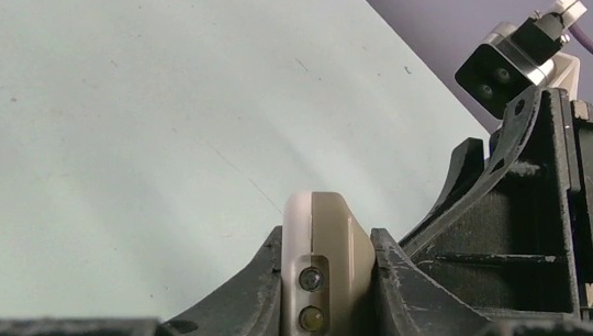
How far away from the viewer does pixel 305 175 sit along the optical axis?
0.542 m

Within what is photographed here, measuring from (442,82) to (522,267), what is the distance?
0.704 m

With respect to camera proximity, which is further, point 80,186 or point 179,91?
point 179,91

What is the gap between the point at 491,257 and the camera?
18.1 cm

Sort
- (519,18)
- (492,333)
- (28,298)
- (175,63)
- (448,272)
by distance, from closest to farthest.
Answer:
1. (492,333)
2. (448,272)
3. (28,298)
4. (175,63)
5. (519,18)

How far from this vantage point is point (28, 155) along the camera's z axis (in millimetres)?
425

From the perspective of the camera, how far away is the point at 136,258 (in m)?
0.411

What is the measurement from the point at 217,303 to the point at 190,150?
41.8 cm

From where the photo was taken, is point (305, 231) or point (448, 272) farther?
point (448, 272)

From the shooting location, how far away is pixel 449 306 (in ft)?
0.274

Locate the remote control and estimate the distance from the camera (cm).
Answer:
(323, 300), 10.1 cm

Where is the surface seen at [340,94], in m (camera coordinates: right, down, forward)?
(0.062, -0.100, 0.649)

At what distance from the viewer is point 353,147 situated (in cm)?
60.1

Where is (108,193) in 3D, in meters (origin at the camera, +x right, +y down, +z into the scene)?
(-0.165, 0.023, 0.434)

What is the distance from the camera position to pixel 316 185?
0.541 meters

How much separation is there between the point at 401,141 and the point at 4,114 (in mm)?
454

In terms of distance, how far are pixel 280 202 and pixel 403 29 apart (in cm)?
48.6

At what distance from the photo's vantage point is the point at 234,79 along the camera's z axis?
0.580m
